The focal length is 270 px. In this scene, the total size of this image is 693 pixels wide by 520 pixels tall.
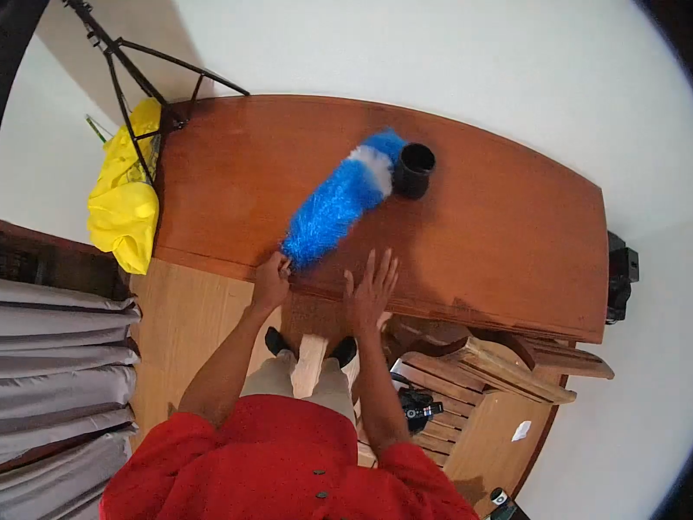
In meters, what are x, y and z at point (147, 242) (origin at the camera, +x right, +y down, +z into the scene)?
(-0.569, -0.056, 0.616)

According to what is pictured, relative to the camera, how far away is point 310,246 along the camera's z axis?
0.586 meters

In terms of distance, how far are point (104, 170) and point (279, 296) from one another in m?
0.713

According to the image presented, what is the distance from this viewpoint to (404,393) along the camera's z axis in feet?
2.841

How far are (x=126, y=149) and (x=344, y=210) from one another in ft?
2.319

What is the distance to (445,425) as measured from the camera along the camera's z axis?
827mm

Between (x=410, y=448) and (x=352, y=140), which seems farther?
(x=352, y=140)

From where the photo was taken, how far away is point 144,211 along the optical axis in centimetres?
59.5

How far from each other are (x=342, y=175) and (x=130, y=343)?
67.30 inches

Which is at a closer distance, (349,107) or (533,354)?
(533,354)

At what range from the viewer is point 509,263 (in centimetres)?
62.1

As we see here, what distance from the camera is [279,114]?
0.719m

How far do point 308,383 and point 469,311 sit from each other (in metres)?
0.987

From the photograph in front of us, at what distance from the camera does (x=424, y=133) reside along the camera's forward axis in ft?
2.190

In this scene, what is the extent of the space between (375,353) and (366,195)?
1.152ft

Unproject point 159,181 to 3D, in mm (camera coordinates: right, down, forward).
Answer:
(-592, -260, 677)

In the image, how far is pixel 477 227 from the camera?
2.055ft

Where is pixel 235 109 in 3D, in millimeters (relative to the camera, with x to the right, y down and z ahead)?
(-348, -497, 719)

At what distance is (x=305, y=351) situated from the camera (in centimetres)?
132.5

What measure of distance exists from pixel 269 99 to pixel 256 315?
2.159 ft

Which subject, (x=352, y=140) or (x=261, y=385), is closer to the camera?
(x=261, y=385)

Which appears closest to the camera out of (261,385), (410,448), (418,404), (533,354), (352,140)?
(410,448)

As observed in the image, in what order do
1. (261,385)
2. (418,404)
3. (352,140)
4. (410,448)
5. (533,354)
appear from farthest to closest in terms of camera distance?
1. (418,404)
2. (352,140)
3. (261,385)
4. (533,354)
5. (410,448)
